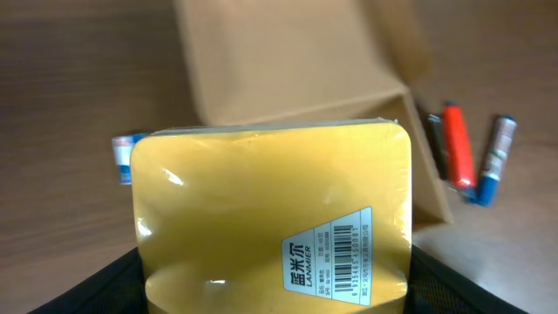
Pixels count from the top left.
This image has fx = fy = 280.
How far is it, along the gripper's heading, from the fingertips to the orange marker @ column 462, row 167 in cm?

23.8

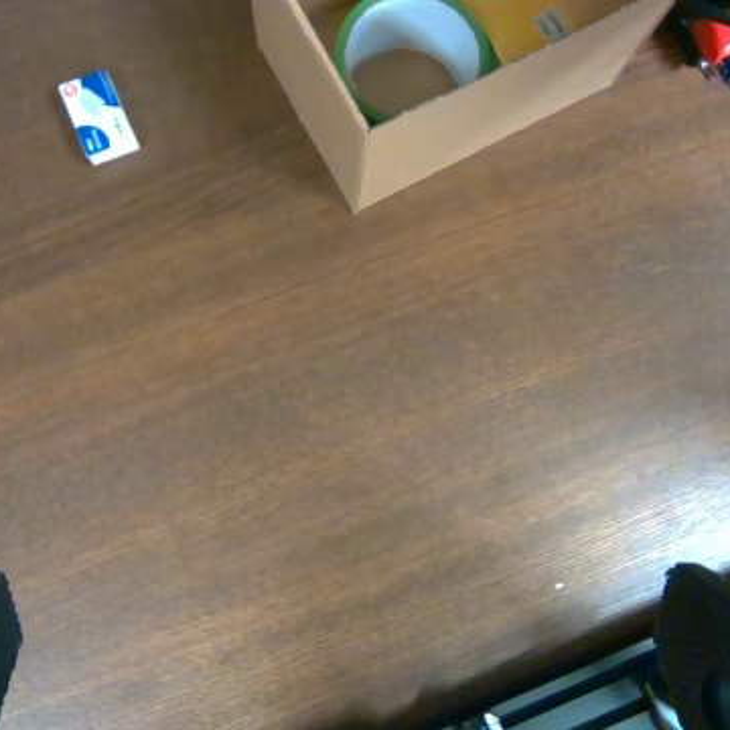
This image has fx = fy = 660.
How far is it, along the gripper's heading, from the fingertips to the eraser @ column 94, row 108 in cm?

35.6

